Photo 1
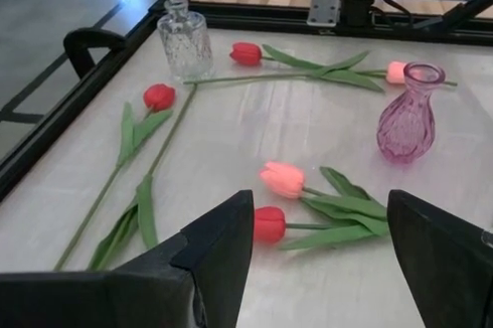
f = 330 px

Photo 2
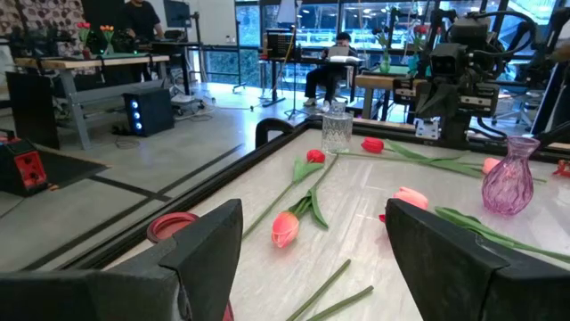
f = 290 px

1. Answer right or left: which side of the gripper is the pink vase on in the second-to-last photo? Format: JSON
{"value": "right"}
